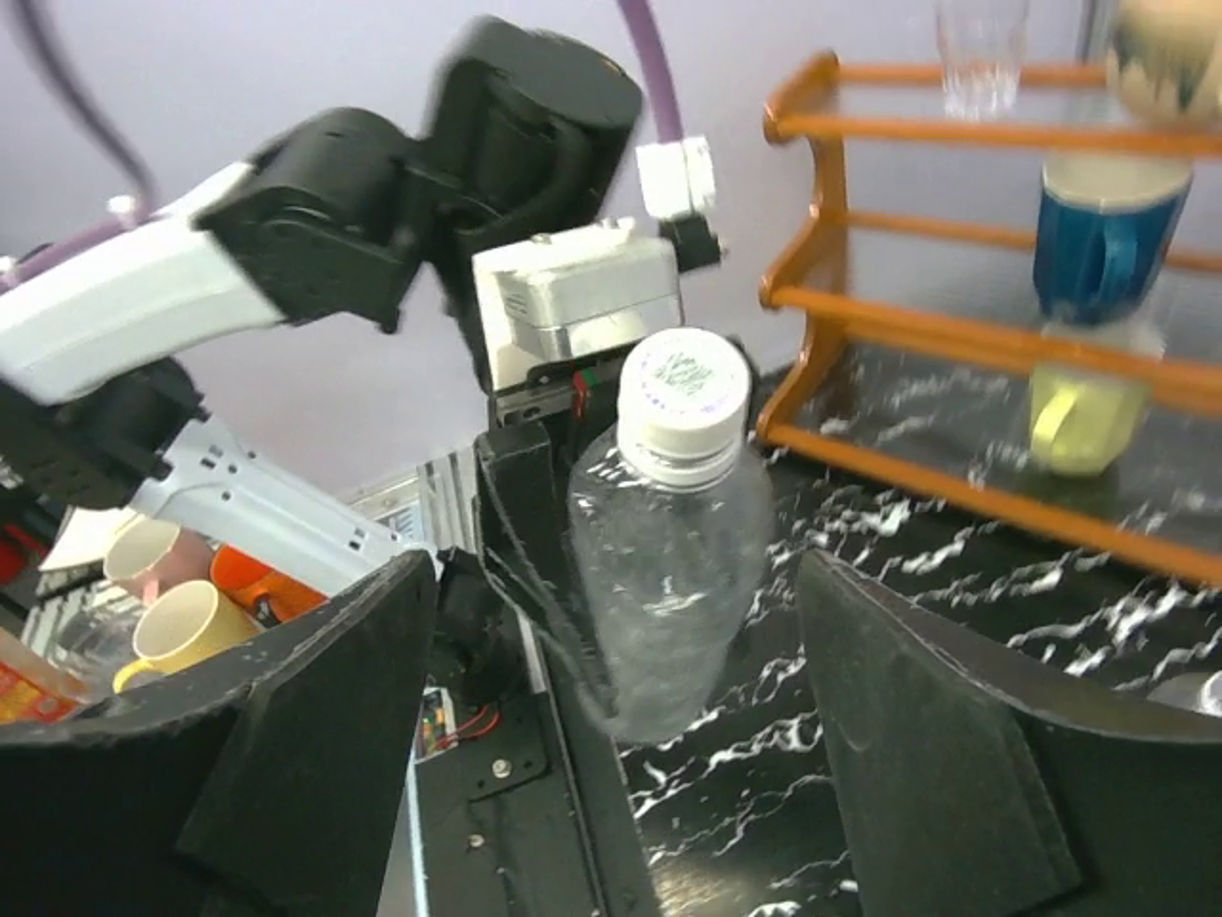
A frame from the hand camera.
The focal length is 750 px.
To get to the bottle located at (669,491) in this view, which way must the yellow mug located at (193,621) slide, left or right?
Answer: Right.
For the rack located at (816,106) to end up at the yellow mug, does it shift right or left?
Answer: Left.
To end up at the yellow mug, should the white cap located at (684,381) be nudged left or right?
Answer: Left.
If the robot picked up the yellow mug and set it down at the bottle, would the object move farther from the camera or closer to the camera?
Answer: Closer.
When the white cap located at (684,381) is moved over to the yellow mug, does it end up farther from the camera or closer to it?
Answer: Farther.
